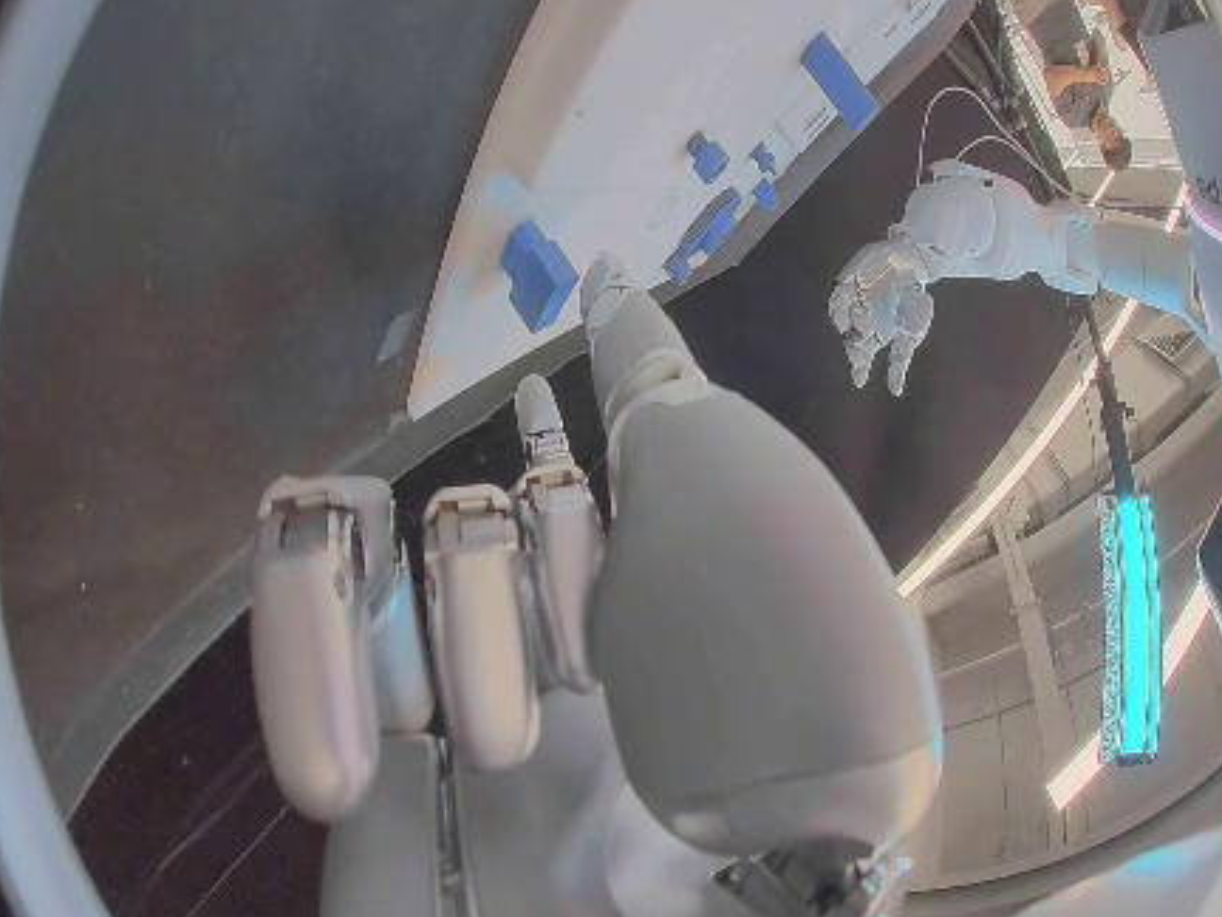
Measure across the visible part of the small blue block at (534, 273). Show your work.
Physical size ≈ 2.1 cm
Opposite edges: (510, 298), (558, 250)
Size in pixels = √((558 - 510)² + (298 - 250)²) = 68 px
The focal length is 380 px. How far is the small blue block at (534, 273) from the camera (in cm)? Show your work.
Distance = focal length × physical size / size in pixels = 380 × 2.1 / 68 = 11.7 cm
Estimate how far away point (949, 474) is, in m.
1.08
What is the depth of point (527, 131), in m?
0.08
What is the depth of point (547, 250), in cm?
11.5
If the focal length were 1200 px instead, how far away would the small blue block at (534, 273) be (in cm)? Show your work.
Distance = focal length × physical size / size in pixels = 1200 × 2.1 / 68 = 37.1 cm
